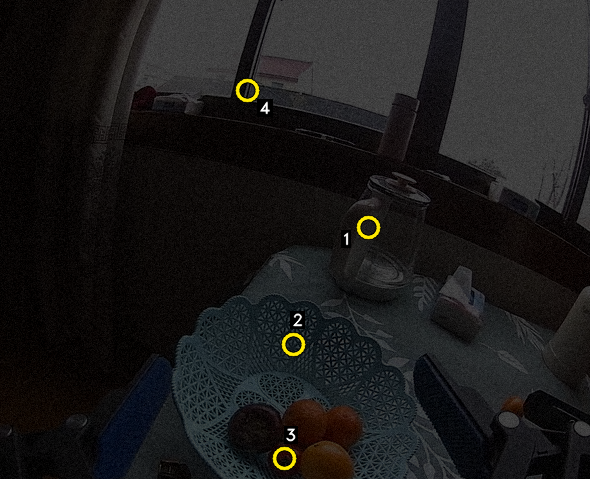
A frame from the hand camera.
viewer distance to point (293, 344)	0.30 m
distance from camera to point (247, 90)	0.80 m
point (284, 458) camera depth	0.18 m
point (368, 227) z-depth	0.45 m
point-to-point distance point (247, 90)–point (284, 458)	0.88 m
